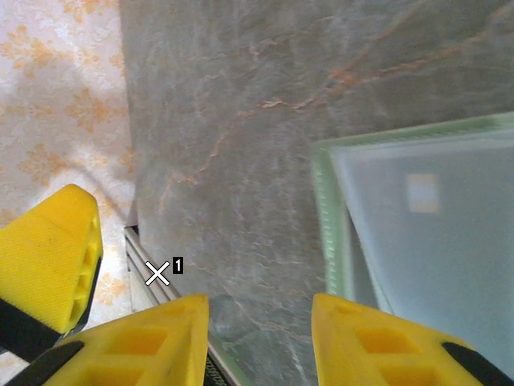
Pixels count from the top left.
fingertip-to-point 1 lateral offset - 4.7 inches to the left.
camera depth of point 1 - 14.4 inches.
